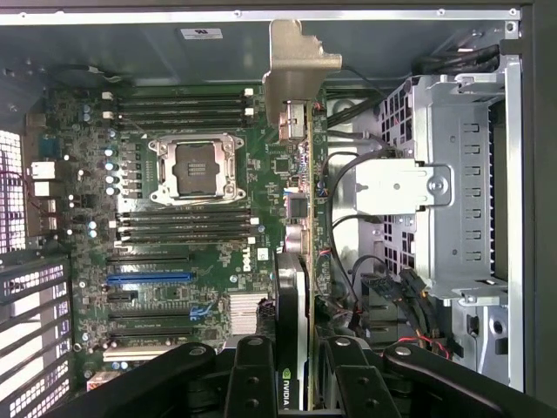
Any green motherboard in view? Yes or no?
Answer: yes
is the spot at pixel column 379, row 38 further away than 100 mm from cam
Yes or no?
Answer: yes
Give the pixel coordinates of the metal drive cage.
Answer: column 457, row 192
